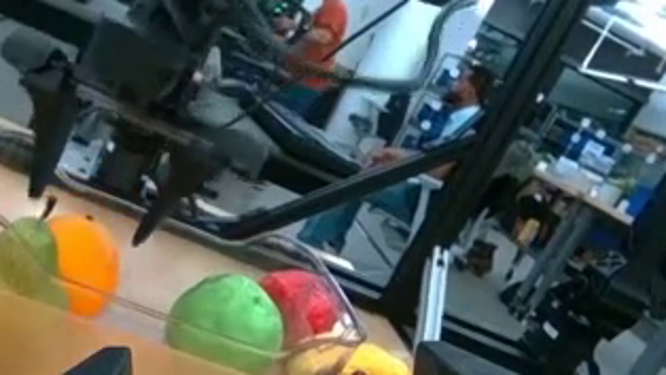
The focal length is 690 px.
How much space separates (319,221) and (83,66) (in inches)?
21.12

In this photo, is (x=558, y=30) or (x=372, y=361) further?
(x=558, y=30)

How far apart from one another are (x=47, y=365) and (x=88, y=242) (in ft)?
0.336

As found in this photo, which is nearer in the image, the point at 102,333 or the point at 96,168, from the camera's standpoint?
the point at 102,333

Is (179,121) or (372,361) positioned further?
(372,361)

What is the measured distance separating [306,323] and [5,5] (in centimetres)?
91.1

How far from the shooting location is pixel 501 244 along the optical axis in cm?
445.3

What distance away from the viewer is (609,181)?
3.955m

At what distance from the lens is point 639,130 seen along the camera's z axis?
478.2 centimetres

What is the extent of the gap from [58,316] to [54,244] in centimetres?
5.5

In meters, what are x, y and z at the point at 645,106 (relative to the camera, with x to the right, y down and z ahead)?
(1.921, -0.488, 4.765)

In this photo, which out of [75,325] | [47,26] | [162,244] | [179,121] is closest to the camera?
[75,325]

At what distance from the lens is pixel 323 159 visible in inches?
47.87

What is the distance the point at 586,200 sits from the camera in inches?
151.69

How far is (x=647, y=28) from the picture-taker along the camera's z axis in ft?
15.427

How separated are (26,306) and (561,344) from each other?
2.385 ft

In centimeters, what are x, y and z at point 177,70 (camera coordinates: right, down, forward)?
(-8.7, -6.4, 37.7)

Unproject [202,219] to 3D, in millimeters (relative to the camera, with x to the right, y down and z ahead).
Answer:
(-147, 36, 761)

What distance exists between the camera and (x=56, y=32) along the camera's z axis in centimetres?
110.9

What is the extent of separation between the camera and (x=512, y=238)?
14.561ft

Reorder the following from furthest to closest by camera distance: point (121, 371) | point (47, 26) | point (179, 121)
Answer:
1. point (47, 26)
2. point (179, 121)
3. point (121, 371)

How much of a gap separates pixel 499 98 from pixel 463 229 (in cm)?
15.0

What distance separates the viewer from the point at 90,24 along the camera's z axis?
1097mm
